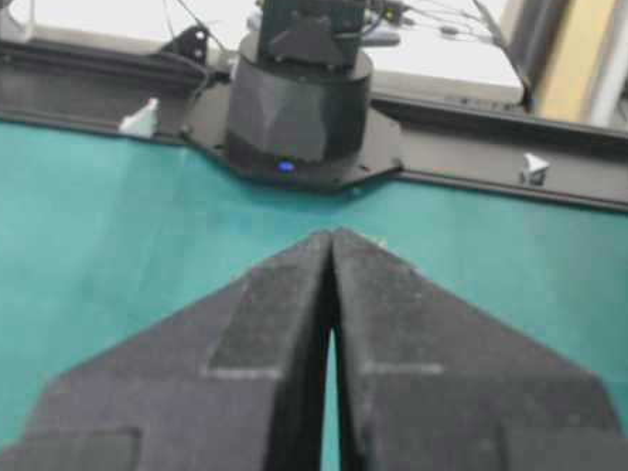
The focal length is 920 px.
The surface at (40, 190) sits 67.8 centimetres from the camera.
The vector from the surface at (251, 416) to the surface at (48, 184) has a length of 63.4 centimetres.
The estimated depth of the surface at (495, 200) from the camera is 78.8 centimetres.
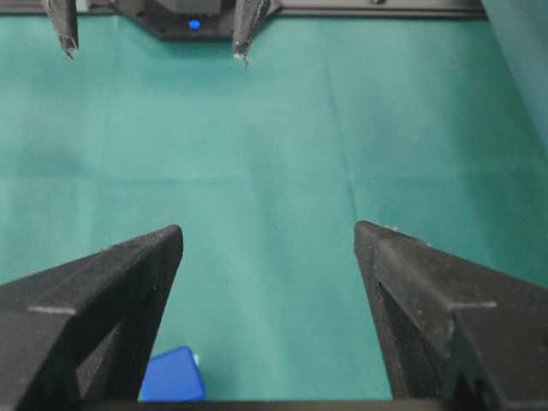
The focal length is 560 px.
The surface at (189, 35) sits 59.5 centimetres from the camera.
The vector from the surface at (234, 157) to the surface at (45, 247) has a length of 18.9 centimetres.
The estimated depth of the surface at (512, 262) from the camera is 51.2 centimetres.
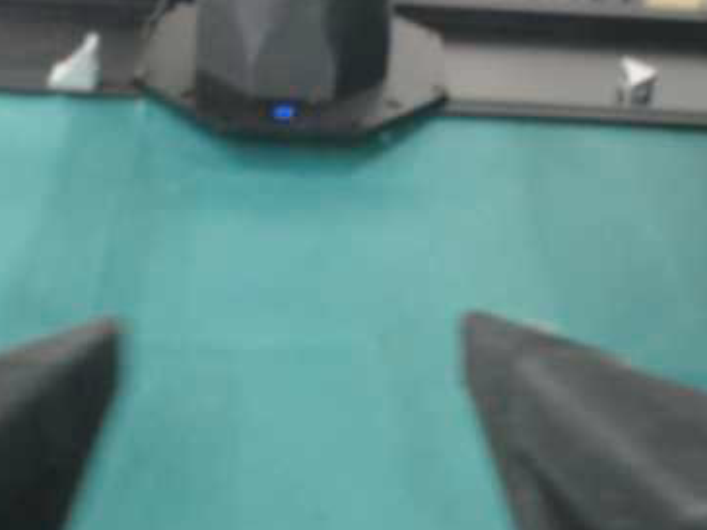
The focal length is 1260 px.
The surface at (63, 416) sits 13.4 centimetres from the camera.
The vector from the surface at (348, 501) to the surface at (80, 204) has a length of 24.2 centimetres.
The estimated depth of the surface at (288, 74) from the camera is 72.8 centimetres.
